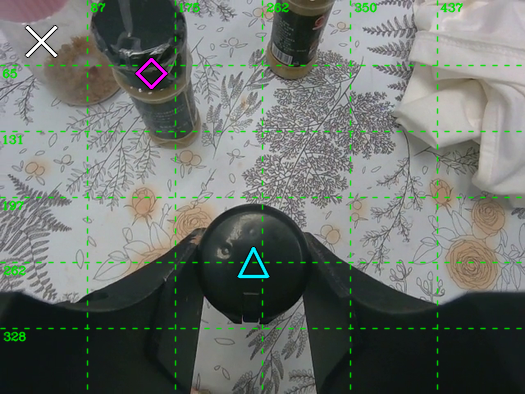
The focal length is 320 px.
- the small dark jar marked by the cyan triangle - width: 4 cm.
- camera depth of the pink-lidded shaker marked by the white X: 18 cm.
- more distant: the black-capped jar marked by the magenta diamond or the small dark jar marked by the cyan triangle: The black-capped jar.
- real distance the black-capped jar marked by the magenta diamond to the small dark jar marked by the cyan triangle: 10 cm.
